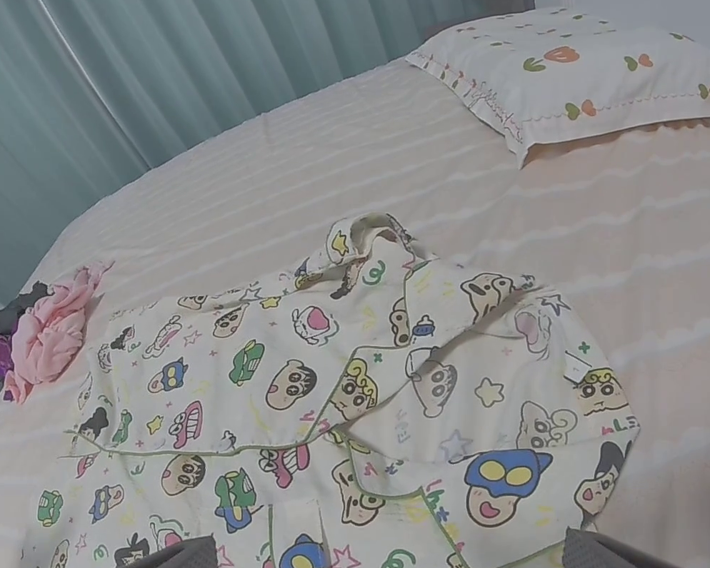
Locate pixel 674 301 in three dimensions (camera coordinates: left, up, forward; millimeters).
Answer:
(-255, -3, 235)

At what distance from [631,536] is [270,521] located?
0.766ft

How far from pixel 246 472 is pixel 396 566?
0.141 meters

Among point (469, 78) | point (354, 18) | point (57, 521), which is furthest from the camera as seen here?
point (354, 18)

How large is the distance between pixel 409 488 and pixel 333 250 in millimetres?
211

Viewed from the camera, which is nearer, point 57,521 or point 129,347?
point 57,521

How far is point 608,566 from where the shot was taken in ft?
0.191

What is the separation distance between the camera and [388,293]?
12.28 inches

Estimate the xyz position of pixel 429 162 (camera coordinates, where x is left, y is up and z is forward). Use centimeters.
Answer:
(-10.3, 17.4, 51.7)

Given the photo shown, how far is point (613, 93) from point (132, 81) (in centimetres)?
169.0

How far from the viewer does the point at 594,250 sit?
0.301 m

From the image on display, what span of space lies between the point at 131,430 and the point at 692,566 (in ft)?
1.568

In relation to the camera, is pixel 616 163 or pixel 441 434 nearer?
pixel 441 434

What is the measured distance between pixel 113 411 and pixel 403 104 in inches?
29.05

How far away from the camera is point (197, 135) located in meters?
1.553

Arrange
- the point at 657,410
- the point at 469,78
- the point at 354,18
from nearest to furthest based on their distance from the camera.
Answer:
the point at 657,410 → the point at 469,78 → the point at 354,18

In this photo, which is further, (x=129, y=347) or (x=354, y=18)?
(x=354, y=18)

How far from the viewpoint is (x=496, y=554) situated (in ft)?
0.491

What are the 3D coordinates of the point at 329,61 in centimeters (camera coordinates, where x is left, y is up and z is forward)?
(10.8, 89.5, 140.3)

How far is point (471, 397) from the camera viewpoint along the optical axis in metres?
0.237

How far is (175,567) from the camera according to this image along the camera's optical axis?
6.2 cm

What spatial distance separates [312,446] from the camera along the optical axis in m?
0.253

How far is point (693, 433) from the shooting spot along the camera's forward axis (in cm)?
16.4
